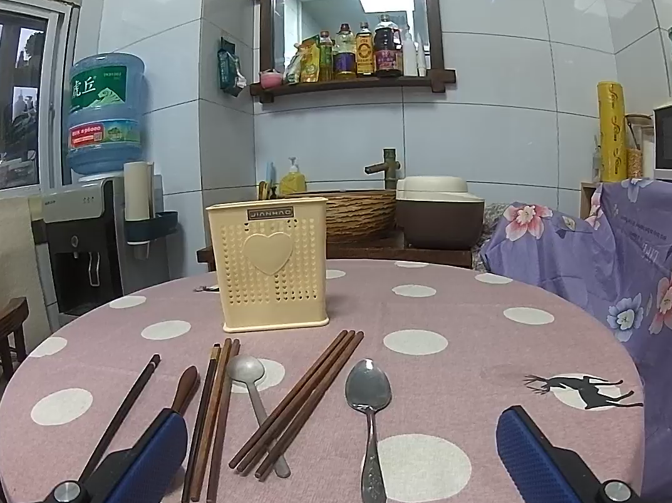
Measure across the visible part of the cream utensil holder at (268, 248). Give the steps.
Physical span ≈ 13.1 cm
Edges: (216, 268), (325, 260)
Span in pixels = √((325 − 216)² + (268 − 260)²) = 109 px
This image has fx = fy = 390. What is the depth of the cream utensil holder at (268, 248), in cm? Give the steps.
Distance from the camera = focal length × physical span / span in pixels = 390 × 13.1 / 109 = 46.9 cm
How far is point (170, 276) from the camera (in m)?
1.241
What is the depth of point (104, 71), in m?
0.836
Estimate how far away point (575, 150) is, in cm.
118.4
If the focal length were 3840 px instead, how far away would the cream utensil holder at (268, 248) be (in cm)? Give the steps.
Distance from the camera = focal length × physical span / span in pixels = 3840 × 13.1 / 109 = 461.5 cm
